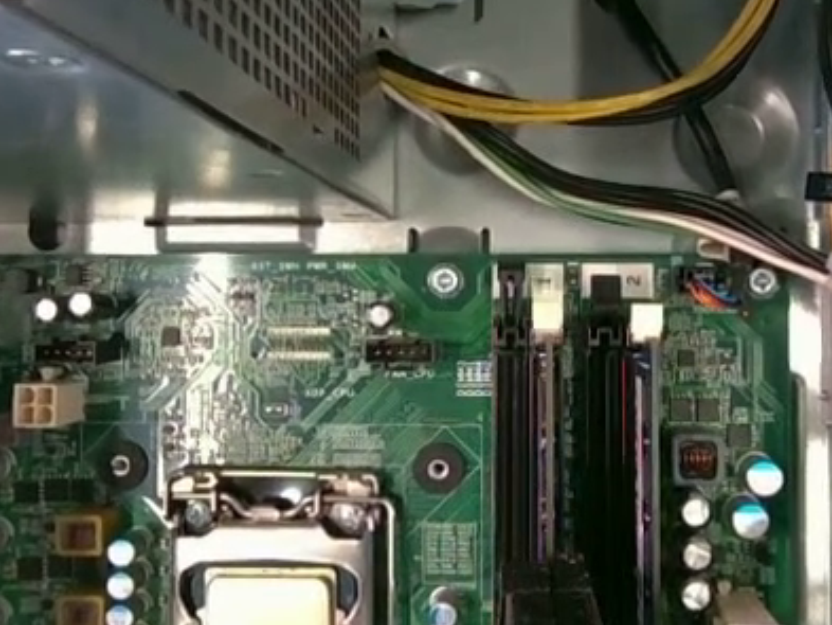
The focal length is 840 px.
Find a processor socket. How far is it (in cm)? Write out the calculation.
Location: (284, 556)
Edge pixels: (171, 597), (393, 594)
Apparent size = sqrt((393 - 171)^2 + (597 - 594)^2) = 222 px
Real size ≈ 5.0 cm
Distance = focal length * real size / apparent size = 840 * 5.0 / 222 = 18.9 cm
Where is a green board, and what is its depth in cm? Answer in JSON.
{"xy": [238, 371], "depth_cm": 19.6}
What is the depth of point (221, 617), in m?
0.187
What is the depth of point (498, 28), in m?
0.207
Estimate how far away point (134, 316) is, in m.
0.198
